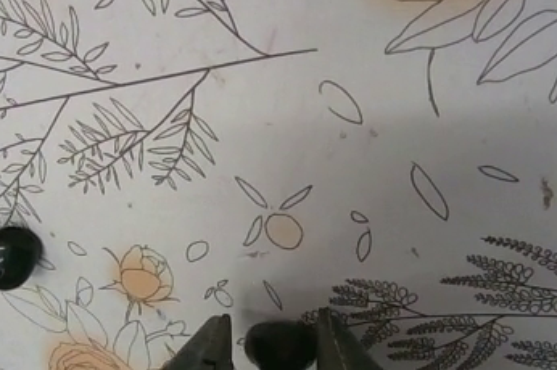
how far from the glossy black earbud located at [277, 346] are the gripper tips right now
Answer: 0.6 cm
